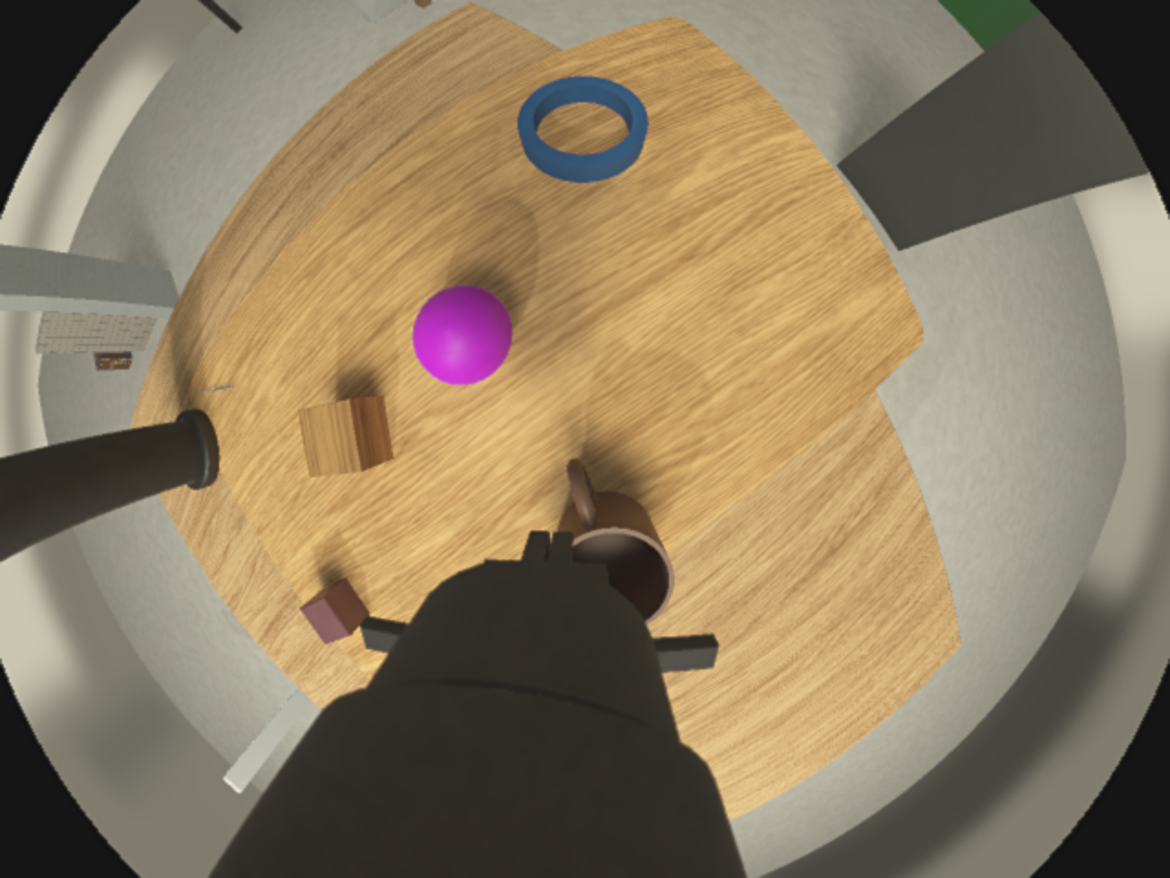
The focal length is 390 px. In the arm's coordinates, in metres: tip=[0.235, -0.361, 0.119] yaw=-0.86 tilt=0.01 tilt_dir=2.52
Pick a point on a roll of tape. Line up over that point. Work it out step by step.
Roll of tape: pixel (582, 163)
Where the gripper would land: (566, 470)
Error right in the picture ≈ 0.004 m
Error up in the picture ≈ 0.227 m
Picture right, in the arm's axes = (cos(yaw), sin(yaw)) = (cos(-0.86), sin(-0.86)) = (0.652, -0.758)
Picture up, in the arm's axes = (-sin(yaw), cos(yaw)) = (0.758, 0.652)
Move = error right · picture right + error up · picture up = 0.004 · (0.652, -0.758) + 0.227 · (0.758, 0.652) = (0.175, 0.145) m
Target = tip + move = (0.235, -0.361) + (0.175, 0.145) = (0.410, -0.216) m
Distance to move = √(0.175² + 0.145²) = 0.227 m
Lined up already (within 0.02 m)? 0.227 ≥ 0.02, so no
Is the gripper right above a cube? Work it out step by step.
Cube: pixel (346, 436)
Where the gripper would land: (566, 470)
Error right in the picture ≈ -0.151 m
Error up in the picture ≈ 0.028 m
Picture right, in the arm's axes = (cos(yaw), sin(yaw)) = (cos(-0.86), sin(-0.86)) = (0.652, -0.758)
Picture up, in the arm's axes = (-sin(yaw), cos(yaw)) = (0.758, 0.652)
Move = error right · picture right + error up · picture up = -0.151 · (0.652, -0.758) + 0.028 · (0.758, 0.652) = (-0.077, 0.133) m
Target = tip + move = (0.235, -0.361) + (-0.077, 0.133) = (0.158, -0.228) m
Distance to move = √((-0.077)² + 0.133²) = 0.154 m
Lined up (within 0.02 m)? 0.154 ≥ 0.02, so no
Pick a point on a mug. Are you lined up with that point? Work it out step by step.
Mug: pixel (620, 551)
Where the gripper would land: (566, 470)
Error right in the picture ≈ 0.044 m
Error up in the picture ≈ -0.063 m
Picture right, in the arm's axes = (cos(yaw), sin(yaw)) = (cos(-0.86), sin(-0.86)) = (0.652, -0.758)
Picture up, in the arm's axes = (-sin(yaw), cos(yaw)) = (0.758, 0.652)
Move = error right · picture right + error up · picture up = 0.044 · (0.652, -0.758) + (-0.063) · (0.758, 0.652) = (-0.019, -0.074) m
Target = tip + move = (0.235, -0.361) + (-0.019, -0.074) = (0.216, -0.435) m
Distance to move = √((-0.019)² + (-0.074)²) = 0.076 m
Lined up (within 0.02 m)? 0.076 ≥ 0.02, so no
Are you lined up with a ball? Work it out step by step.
Ball: pixel (461, 335)
Where the gripper would land: (566, 470)
Error right in the picture ≈ -0.060 m
Error up in the picture ≈ 0.091 m
Picture right, in the arm's axes = (cos(yaw), sin(yaw)) = (cos(-0.86), sin(-0.86)) = (0.652, -0.758)
Picture up, in the arm's axes = (-sin(yaw), cos(yaw)) = (0.758, 0.652)
Move = error right · picture right + error up · picture up = -0.060 · (0.652, -0.758) + 0.091 · (0.758, 0.652) = (0.030, 0.105) m
Target = tip + move = (0.235, -0.361) + (0.030, 0.105) = (0.265, -0.256) m
Distance to move = √(0.030² + 0.105²) = 0.109 m
Lined up (within 0.02 m)? 0.109 ≥ 0.02, so no
